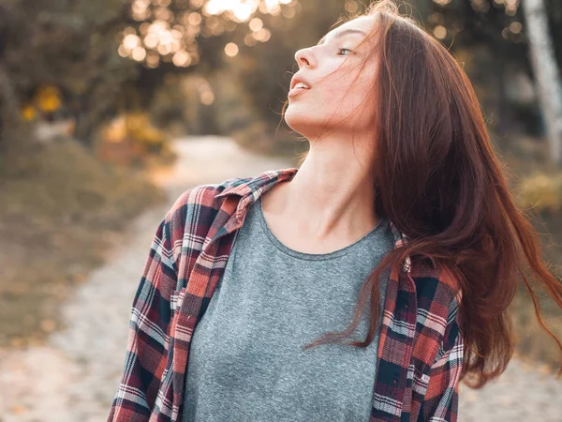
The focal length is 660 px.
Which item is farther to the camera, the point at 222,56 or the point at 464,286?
the point at 222,56

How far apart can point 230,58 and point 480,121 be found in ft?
82.8

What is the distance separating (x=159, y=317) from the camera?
6.16 ft

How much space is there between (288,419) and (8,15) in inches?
388

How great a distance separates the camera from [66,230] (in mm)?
10711

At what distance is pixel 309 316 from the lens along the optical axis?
5.87 ft

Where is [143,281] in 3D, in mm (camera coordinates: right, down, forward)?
(-394, 203, 1896)

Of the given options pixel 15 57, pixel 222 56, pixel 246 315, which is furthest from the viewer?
pixel 222 56

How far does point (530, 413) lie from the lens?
5.19 m

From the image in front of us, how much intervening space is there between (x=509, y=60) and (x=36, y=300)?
39.0 ft

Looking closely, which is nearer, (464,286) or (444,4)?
(464,286)

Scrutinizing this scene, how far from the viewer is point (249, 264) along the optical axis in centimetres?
184

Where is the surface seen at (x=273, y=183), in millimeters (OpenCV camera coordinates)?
(-25, -86, 2041)

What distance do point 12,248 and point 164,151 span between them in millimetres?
18644

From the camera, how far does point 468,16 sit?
1220cm

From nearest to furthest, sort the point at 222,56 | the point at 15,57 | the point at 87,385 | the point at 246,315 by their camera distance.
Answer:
the point at 246,315 → the point at 87,385 → the point at 15,57 → the point at 222,56

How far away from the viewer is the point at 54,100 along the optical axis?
1620 cm

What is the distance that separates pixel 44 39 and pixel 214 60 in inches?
427

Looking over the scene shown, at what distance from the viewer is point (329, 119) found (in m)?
1.88

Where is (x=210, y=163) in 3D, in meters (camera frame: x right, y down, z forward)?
(-2.87, -1.92, 26.75)

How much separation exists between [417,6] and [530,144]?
23.6 ft

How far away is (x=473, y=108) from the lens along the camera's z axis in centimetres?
201

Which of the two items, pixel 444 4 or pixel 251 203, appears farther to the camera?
pixel 444 4
